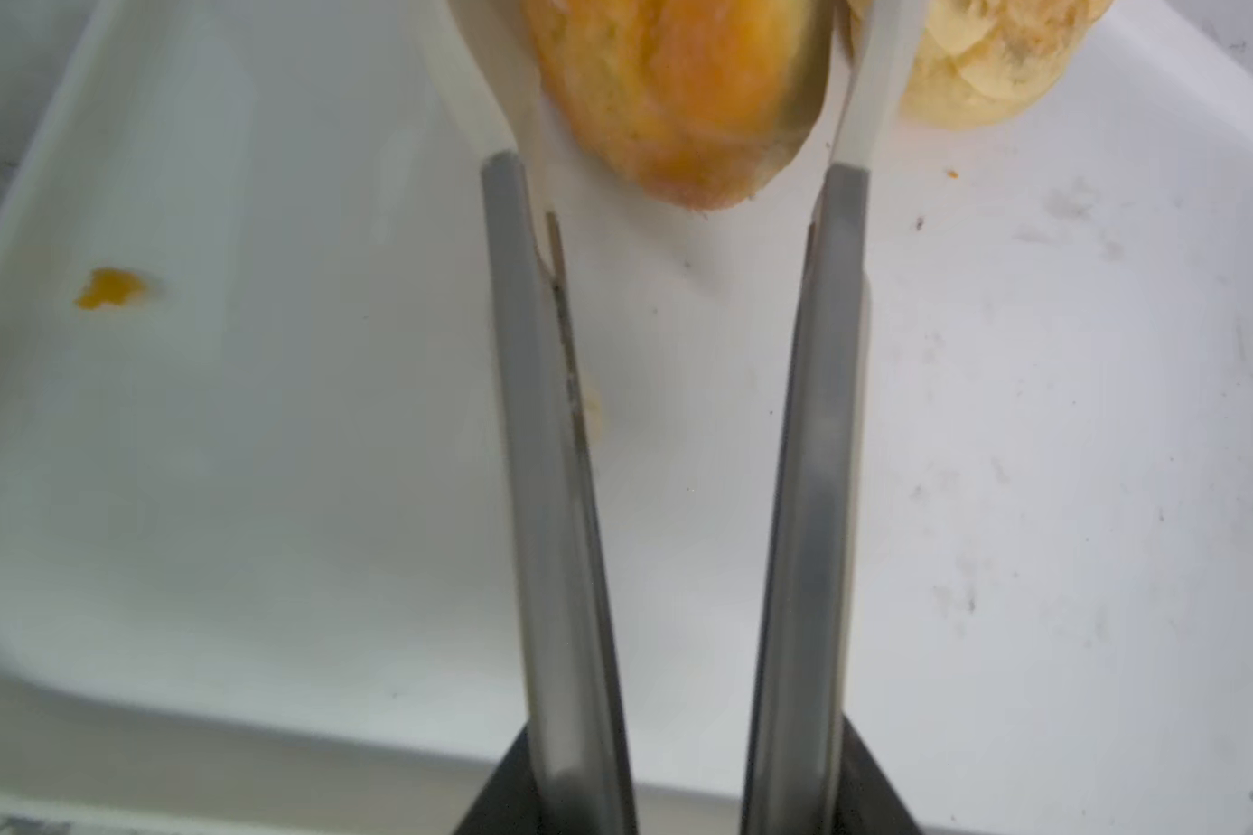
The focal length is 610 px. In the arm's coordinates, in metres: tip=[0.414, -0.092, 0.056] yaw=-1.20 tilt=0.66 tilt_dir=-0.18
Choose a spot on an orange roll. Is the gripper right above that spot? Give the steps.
Orange roll: pixel (663, 27)
Going straight down, the gripper lands at: (601, 644)
Gap right in the image ≈ -0.003 m
Gap up in the image ≈ 0.105 m
Image right, in the arm's axes = (cos(yaw), sin(yaw)) = (cos(-1.20), sin(-1.20)) = (0.362, -0.932)
Image up, in the arm's axes = (-sin(yaw), cos(yaw)) = (0.932, 0.362)
Move = gap right × image right + gap up × image up = -0.003 × (0.362, -0.932) + 0.105 × (0.932, 0.362) = (0.097, 0.041) m
Goal = tip + move = (0.414, -0.092) + (0.097, 0.041) = (0.511, -0.051) m
Length of the move = √(0.097² + 0.041²) = 0.105 m
Lined up (within 0.02 m)? 0.105 ≥ 0.02, so no
